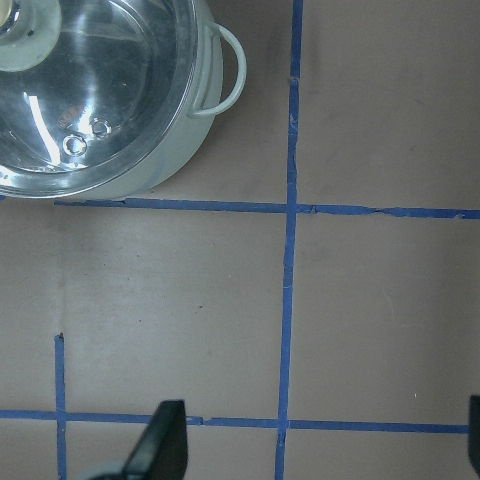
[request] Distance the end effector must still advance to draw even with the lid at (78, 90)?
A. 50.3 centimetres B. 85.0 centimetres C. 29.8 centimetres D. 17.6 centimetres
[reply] C. 29.8 centimetres
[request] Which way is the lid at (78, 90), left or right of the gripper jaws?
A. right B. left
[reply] B. left
